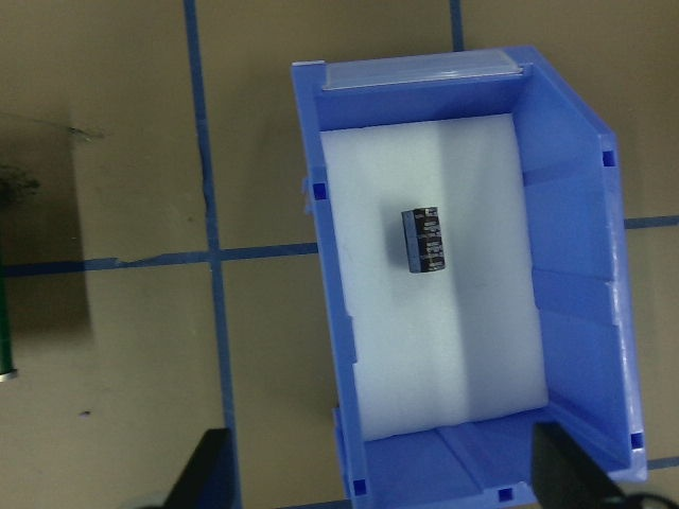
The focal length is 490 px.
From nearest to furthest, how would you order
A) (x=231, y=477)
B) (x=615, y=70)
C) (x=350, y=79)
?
(x=231, y=477), (x=350, y=79), (x=615, y=70)

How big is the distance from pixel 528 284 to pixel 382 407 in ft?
0.550

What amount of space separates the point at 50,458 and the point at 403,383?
1.030 feet

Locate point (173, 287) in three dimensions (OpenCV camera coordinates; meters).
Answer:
(-0.151, 0.032, 0.428)

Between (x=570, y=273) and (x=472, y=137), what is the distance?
0.459 feet

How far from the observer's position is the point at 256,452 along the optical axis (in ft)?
1.442

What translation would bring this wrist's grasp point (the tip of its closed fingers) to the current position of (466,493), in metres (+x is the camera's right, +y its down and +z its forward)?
(0.072, 0.106, 0.176)

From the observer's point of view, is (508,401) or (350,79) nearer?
(350,79)

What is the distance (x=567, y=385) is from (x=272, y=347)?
9.92 inches

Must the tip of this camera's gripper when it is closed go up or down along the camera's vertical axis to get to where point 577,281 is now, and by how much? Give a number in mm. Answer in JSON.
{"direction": "up", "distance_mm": 37}

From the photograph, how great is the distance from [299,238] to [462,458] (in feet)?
0.732

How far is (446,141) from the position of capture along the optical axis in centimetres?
42.4

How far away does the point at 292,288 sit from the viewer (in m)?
0.437

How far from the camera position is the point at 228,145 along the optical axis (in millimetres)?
429

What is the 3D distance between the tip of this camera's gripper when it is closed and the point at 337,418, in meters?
0.287

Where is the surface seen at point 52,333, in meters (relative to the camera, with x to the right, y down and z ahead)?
(-0.251, 0.070, 0.419)

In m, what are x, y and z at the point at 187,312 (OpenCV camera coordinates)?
(-0.139, 0.053, 0.430)

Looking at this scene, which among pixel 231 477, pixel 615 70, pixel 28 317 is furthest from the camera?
pixel 615 70

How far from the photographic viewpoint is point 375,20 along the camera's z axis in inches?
17.16

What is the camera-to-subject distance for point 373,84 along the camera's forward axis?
37.3 centimetres

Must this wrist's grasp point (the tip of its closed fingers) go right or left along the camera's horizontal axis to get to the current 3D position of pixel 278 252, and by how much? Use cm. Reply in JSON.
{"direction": "left", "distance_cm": 7.1}

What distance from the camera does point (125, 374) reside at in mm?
427

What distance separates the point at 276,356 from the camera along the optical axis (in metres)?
0.438

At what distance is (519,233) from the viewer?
0.431 metres

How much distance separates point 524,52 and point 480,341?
0.822 feet

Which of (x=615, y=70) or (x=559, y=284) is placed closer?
(x=559, y=284)
